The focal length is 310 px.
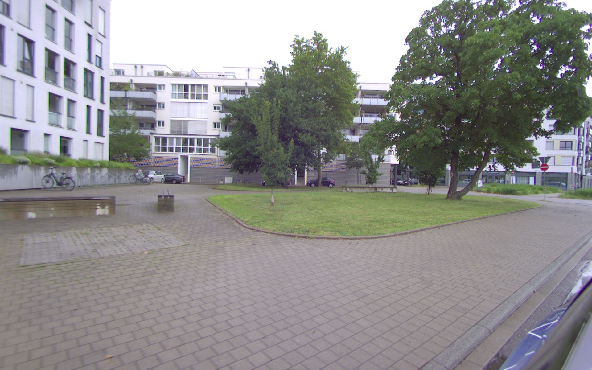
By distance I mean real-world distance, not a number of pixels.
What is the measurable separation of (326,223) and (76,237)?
5796mm

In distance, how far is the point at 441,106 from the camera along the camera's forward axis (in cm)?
1752

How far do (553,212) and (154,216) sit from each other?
55.0 feet

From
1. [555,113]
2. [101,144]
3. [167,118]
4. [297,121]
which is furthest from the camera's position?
[167,118]

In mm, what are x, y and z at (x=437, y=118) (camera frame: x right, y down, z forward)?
(8994, -3717, 18892)

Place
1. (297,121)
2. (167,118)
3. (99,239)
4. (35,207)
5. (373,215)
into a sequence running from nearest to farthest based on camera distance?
(99,239)
(35,207)
(373,215)
(297,121)
(167,118)

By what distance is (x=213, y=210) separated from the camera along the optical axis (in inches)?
427

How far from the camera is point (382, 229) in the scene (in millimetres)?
7906

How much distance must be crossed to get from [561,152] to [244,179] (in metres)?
59.3

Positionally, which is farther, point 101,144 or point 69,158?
point 101,144

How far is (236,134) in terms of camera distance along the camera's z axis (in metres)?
25.6

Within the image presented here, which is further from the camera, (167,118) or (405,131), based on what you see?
(167,118)

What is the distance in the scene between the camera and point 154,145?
153 ft

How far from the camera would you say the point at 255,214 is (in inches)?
374

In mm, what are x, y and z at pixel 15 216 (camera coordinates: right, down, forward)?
(-7035, 860, 7799)

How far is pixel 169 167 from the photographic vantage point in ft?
153

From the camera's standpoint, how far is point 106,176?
2364 centimetres

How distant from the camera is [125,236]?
257 inches

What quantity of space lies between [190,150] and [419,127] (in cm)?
4281

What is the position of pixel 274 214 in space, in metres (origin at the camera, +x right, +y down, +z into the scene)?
(-0.56, 1.01, 9.83)

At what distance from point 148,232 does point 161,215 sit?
244 cm

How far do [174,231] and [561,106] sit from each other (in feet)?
60.3

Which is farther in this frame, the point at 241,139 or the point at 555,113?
the point at 241,139
